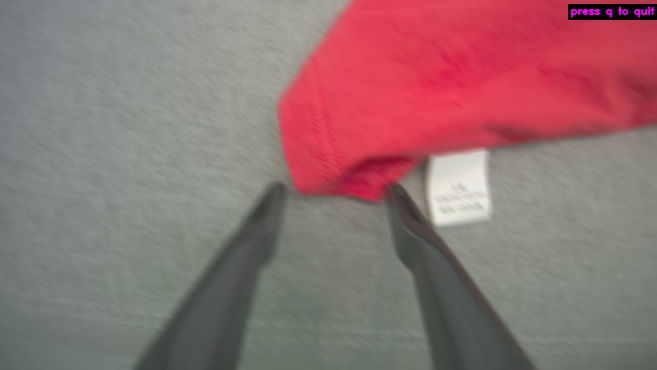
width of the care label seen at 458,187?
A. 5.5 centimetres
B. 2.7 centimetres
B
